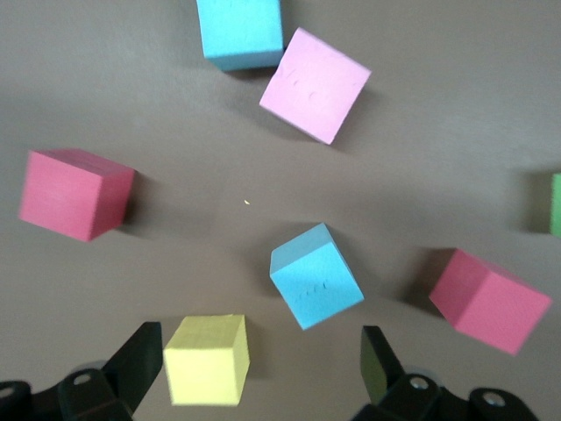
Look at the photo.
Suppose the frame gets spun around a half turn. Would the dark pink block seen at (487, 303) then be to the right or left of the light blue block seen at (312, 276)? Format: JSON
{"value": "left"}
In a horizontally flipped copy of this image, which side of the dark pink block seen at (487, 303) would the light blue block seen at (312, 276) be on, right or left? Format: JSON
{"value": "right"}
